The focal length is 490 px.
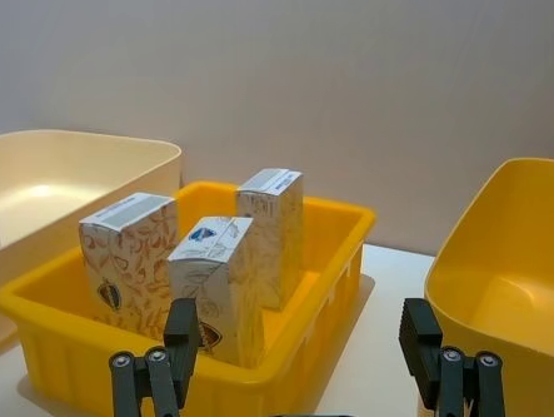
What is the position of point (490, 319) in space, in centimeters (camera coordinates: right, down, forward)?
(17.3, 9.1, 39.8)

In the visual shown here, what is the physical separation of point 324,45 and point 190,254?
0.29m

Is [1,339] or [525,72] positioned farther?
[525,72]

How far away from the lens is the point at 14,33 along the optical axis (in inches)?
24.37

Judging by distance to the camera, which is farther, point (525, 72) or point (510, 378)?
point (525, 72)

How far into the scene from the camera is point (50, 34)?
0.60 meters

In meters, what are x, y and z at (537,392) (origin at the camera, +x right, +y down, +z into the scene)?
(0.095, 0.067, 0.178)

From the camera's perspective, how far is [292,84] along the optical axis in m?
0.50

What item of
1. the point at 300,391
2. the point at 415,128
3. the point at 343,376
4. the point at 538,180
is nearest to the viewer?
the point at 300,391

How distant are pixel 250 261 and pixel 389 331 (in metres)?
0.14

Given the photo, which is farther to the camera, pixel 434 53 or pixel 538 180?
pixel 434 53

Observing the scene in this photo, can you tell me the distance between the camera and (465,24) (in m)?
0.43

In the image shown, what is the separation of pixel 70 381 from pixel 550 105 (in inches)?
16.79

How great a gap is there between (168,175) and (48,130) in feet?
0.70

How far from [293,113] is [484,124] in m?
0.18

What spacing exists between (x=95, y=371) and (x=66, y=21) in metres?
0.47

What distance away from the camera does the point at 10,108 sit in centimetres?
66.8

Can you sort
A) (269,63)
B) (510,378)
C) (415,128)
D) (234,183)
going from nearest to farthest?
(510,378) → (415,128) → (269,63) → (234,183)

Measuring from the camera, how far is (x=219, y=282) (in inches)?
10.31

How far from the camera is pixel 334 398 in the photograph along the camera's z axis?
0.32 metres

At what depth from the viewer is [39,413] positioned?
291mm

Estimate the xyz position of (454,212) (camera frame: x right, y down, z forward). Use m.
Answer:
(0.175, 0.004, 0.486)

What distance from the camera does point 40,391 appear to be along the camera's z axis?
30.4 centimetres
